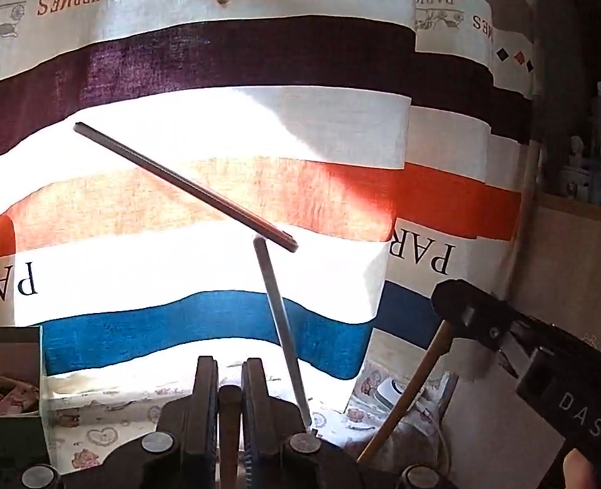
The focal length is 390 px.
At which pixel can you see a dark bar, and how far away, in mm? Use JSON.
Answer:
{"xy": [189, 187], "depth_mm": 317}

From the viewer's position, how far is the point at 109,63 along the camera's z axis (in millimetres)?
299

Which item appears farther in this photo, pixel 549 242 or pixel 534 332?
pixel 549 242

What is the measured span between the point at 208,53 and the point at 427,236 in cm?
29.5

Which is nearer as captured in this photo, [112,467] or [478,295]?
[112,467]

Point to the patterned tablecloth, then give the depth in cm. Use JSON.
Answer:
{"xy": [101, 427], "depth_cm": 35.6}

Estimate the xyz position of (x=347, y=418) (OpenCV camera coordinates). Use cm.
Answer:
(7.1, 23.0, 48.1)

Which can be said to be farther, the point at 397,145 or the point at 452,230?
the point at 452,230

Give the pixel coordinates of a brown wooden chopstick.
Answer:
[230,452]

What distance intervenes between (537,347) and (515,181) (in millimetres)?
404

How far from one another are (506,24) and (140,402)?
67.0 cm

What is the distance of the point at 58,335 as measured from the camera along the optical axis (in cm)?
33.8

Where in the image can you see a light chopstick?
[406, 401]

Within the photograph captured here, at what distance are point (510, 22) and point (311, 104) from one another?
35.2cm

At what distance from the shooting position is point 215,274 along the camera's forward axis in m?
0.390

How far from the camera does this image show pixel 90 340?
0.353m

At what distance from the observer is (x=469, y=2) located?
1.117 ft

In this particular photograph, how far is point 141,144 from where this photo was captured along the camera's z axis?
1.049 ft

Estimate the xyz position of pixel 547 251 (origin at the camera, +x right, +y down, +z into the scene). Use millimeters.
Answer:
(321, 3, 420)

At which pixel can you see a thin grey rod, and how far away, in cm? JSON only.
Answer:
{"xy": [283, 332], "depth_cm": 36.3}

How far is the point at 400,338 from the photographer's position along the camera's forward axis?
0.460 m

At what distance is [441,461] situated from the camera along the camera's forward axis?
50.8 cm

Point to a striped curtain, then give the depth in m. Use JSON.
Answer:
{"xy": [164, 55], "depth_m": 0.302}
